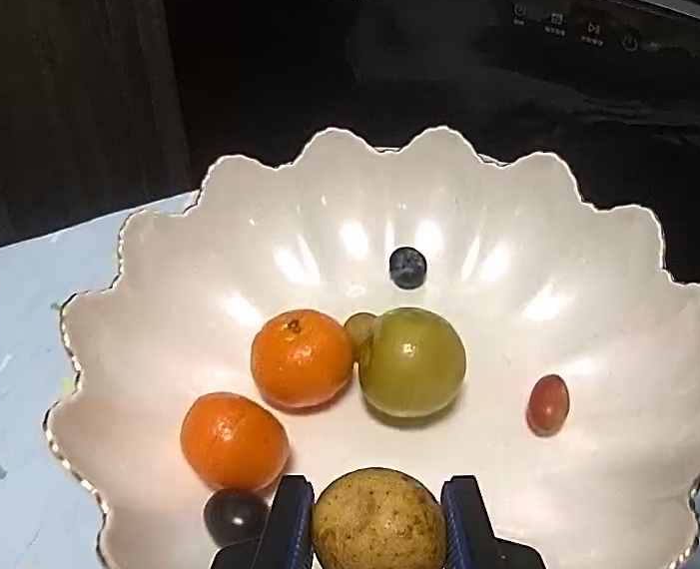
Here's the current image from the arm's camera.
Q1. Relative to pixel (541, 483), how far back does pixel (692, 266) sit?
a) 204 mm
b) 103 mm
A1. a)

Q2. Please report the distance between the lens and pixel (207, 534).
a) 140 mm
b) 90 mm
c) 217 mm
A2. c)

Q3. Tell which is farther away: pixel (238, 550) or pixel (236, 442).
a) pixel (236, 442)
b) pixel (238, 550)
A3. a)

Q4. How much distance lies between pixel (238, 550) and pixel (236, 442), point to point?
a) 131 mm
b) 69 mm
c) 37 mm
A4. a)

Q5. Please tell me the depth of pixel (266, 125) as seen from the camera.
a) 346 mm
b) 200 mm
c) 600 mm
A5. c)

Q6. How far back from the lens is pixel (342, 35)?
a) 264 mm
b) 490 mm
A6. b)

